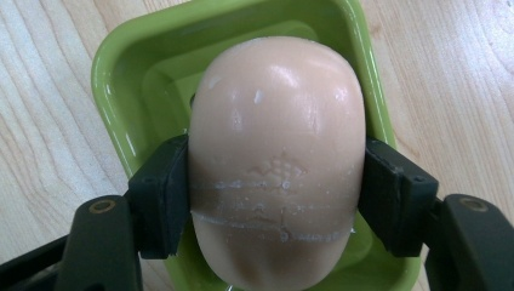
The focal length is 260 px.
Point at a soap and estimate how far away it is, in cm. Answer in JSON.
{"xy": [277, 130], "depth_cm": 7.3}
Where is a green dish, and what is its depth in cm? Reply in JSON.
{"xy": [155, 53], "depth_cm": 9.3}
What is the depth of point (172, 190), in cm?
7.2
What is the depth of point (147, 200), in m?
0.066
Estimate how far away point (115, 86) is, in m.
0.085
